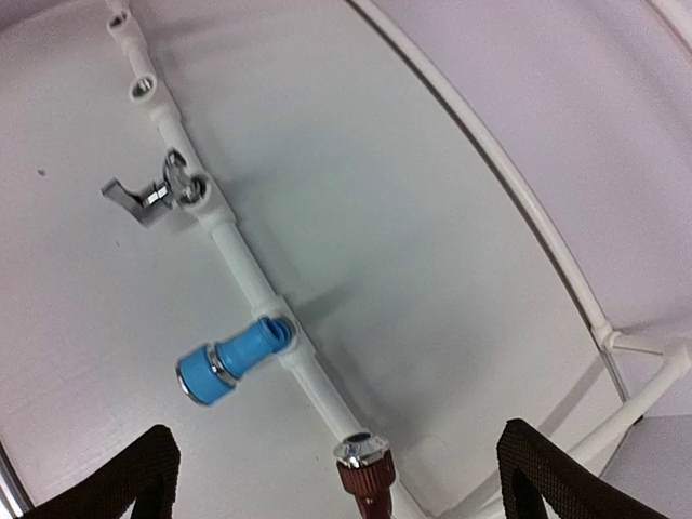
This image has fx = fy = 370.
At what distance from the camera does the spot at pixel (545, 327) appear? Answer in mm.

448 mm.

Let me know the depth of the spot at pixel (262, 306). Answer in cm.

35.0 cm.

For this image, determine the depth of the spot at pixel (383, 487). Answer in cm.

21.0 cm.

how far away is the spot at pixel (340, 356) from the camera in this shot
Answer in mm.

365 mm.

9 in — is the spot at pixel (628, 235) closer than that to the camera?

Nope.

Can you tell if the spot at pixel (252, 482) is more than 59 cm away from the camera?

Nope.

